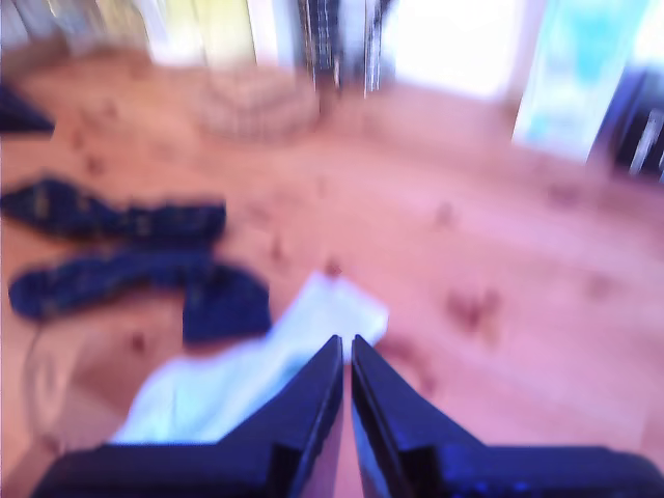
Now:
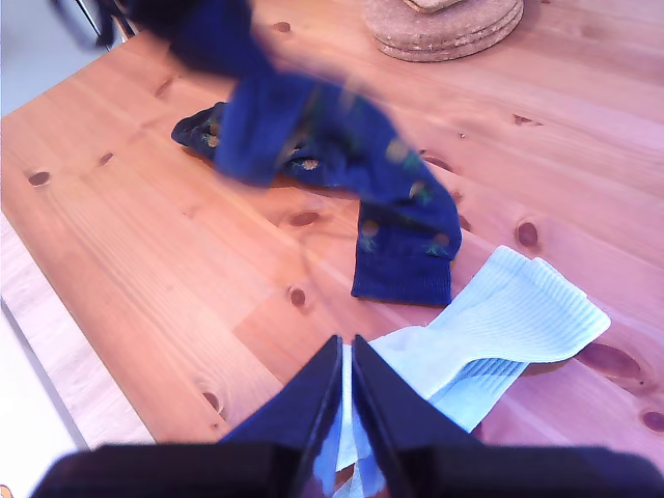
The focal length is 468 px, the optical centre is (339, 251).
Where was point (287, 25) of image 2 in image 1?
[114, 111]
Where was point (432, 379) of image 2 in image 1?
[259, 383]
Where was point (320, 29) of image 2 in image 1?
[147, 115]
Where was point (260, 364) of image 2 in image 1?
[102, 411]
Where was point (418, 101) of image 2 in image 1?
[240, 176]
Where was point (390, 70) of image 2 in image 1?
[215, 151]
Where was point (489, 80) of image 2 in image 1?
[296, 161]
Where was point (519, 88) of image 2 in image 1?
[319, 168]
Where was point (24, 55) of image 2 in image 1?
out of view
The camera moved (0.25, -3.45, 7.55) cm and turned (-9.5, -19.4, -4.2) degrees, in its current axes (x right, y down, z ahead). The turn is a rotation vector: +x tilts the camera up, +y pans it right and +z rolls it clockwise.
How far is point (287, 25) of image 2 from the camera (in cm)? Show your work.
Match in image 1: (114, 111)
Lens distortion: small
With the camera's turn undone = (114, 111) rotated by (9.5, 19.4, 4.2) degrees = (292, 28)
Disparity in x = 292 - 287 = 5 px, too small to triangulate
Estimated depth: about 65.9 cm
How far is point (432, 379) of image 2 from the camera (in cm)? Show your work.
Match in image 1: (259, 383)
Lens distortion: small
With the camera's turn undone = (259, 383) rotated by (9.5, 19.4, 4.2) degrees = (413, 301)
Disparity in y = 301 - 379 = -78 px
Pixels from centre = 301 - 251 = 50 px
Depth = (focal length * move down - pixels from centre * move ahead) / disparity = (468 * (-3.45) - 50 * 7.55) / (-78) = (-1614.6 - 377.5) / (-78) = -1992.1 / (-78) = 25.5 cm
